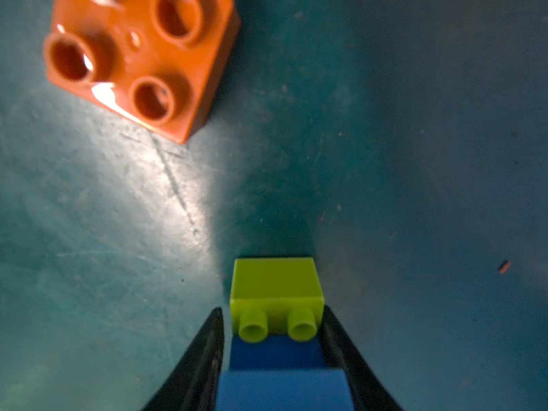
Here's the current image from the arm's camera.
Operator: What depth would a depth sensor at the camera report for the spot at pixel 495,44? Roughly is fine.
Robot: ~70 millimeters
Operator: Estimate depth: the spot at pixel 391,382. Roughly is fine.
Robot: ~136 millimeters
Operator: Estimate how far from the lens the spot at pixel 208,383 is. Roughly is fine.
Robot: ~70 millimeters
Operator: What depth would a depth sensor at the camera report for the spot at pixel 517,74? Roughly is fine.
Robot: ~74 millimeters
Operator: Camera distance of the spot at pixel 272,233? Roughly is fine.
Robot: ~90 millimeters
